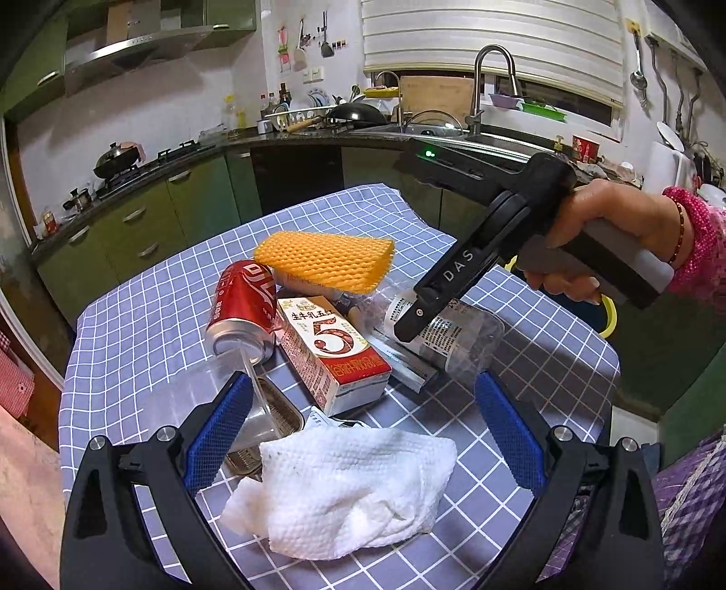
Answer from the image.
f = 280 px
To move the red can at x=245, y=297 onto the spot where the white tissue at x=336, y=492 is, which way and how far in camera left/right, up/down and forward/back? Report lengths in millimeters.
93mm right, 111mm down, 116mm back
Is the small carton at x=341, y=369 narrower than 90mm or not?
yes
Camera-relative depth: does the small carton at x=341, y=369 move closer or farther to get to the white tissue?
closer
